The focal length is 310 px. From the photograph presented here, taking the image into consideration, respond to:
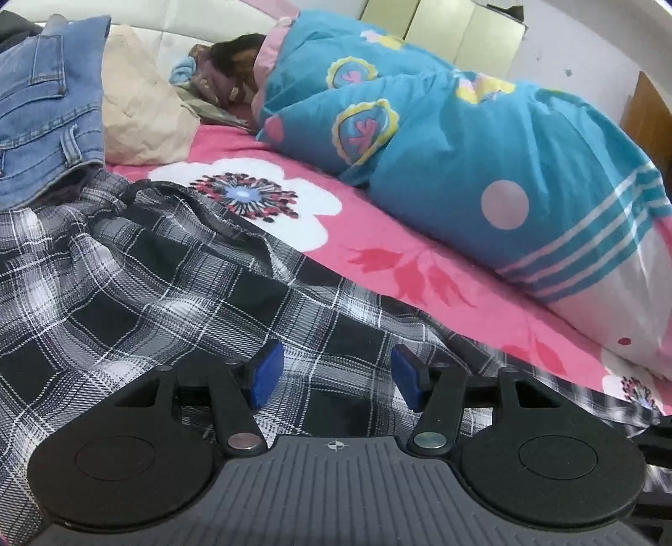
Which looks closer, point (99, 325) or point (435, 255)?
point (99, 325)

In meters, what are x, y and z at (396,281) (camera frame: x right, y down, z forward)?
(0.056, 0.005, 0.295)

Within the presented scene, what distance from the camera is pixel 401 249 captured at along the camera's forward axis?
35.9cm

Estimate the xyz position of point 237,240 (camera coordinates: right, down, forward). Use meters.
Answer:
(-0.061, -0.022, 0.185)

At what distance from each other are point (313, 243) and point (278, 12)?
1234 millimetres

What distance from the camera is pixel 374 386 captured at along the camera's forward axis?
153 millimetres

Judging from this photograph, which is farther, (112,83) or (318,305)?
(112,83)

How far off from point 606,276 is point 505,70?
1923 millimetres

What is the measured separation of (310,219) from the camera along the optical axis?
337 mm

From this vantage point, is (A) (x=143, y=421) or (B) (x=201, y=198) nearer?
(A) (x=143, y=421)

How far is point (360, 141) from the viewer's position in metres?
0.44

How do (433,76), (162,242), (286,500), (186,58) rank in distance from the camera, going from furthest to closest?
(186,58)
(433,76)
(162,242)
(286,500)

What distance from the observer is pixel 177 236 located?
6.41 inches

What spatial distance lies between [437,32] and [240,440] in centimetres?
221.6

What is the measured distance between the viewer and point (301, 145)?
1.592 ft

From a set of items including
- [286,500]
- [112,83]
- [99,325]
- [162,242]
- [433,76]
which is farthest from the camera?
[433,76]

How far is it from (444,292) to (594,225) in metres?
0.20

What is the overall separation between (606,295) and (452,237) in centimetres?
22.3

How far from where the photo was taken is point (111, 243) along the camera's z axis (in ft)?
0.46

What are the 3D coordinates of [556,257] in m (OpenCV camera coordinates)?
(0.257, -0.022, 0.304)

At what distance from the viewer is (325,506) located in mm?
44

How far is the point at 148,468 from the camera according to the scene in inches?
1.82

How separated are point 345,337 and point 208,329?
7.3 centimetres
